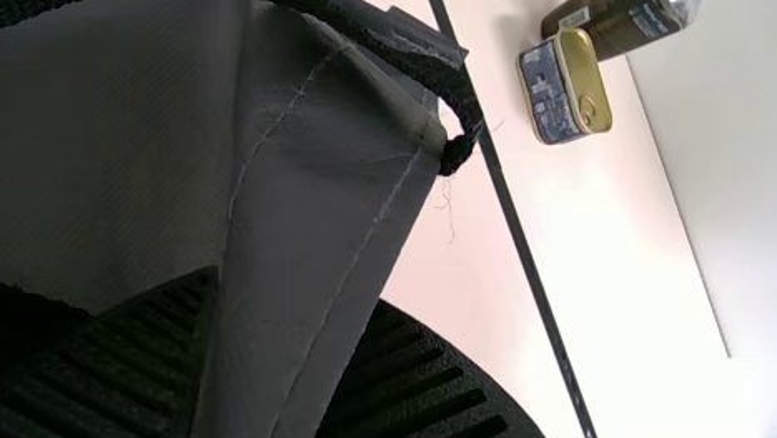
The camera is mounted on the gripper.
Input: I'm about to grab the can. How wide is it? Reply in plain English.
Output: A gripper closing on the can needs an opening of about 0.072 m.
